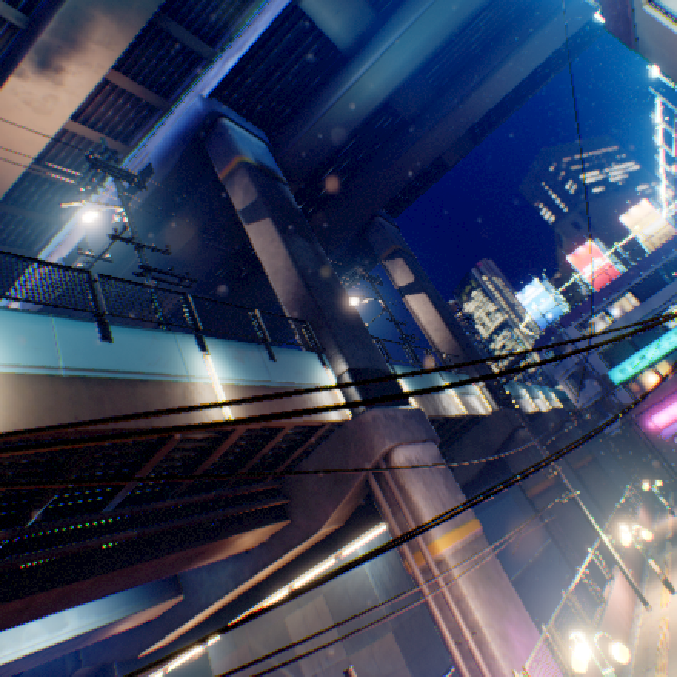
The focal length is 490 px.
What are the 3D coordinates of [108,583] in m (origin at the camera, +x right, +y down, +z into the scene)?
(-5.27, 5.63, 12.86)

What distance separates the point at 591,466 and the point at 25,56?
1582 inches

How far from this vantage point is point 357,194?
30.5 metres

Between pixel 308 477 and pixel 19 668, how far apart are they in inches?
372

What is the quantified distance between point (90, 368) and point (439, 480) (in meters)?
10.9

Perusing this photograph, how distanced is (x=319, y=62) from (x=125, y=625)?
24478 millimetres

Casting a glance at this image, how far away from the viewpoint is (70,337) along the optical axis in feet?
33.5

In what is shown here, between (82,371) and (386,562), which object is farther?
(386,562)

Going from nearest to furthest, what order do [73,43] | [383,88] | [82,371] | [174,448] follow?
[82,371] < [174,448] < [73,43] < [383,88]

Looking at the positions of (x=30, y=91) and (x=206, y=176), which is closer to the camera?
(x=30, y=91)

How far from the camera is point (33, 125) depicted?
59.1 ft

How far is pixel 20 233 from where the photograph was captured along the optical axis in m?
23.9

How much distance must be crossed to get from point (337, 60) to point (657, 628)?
2606 cm

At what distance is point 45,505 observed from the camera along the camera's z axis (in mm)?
10854

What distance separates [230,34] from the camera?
62.9ft

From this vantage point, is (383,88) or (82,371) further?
(383,88)

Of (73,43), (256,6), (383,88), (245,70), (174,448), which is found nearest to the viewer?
(174,448)

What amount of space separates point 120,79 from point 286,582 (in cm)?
1957

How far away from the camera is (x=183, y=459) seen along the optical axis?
43.2 ft

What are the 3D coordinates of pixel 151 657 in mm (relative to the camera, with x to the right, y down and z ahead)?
(-7125, 12312, 21654)

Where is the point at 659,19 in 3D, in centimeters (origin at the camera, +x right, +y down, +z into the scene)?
(647, -643, 868)

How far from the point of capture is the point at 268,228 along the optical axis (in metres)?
19.8

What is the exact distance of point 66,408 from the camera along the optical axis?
9.35 metres
